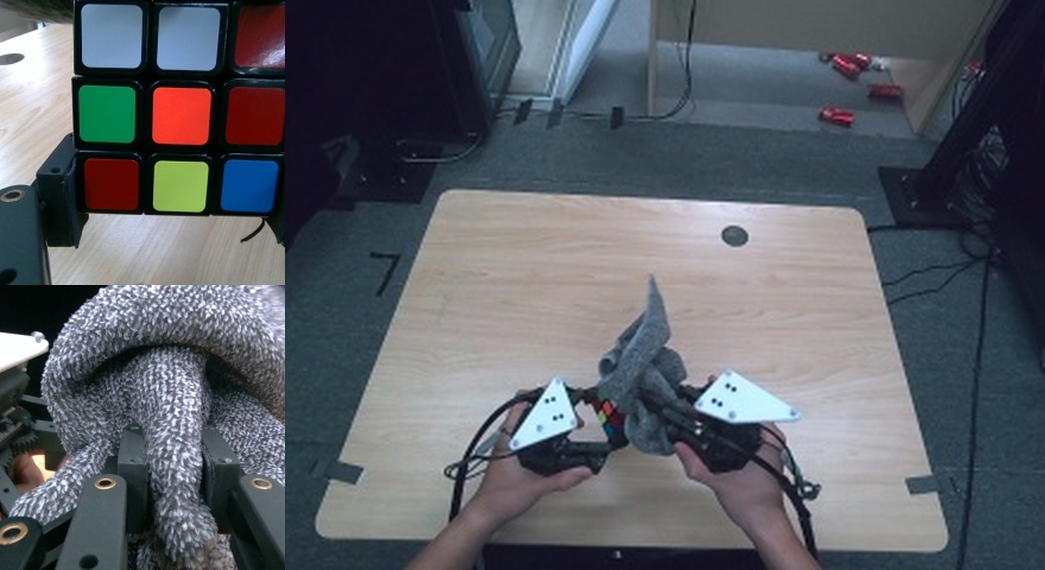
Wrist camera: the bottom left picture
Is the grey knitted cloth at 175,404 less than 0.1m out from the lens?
Yes

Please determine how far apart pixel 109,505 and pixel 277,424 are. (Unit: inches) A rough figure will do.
I'd say 3in.

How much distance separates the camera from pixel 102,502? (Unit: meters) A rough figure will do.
It's 0.06m away.

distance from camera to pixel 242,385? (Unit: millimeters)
Estimated at 97mm.

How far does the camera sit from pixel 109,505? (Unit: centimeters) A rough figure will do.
Depth: 6cm.

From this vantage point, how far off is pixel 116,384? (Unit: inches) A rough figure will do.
Pixel 116,384 sits about 4in away.

